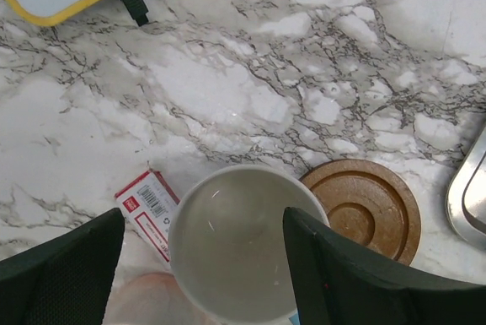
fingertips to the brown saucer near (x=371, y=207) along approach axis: 0.062 metres
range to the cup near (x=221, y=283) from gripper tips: 0.060 metres
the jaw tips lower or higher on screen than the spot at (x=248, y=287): Higher
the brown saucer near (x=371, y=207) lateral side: Right
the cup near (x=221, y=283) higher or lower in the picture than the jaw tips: Lower
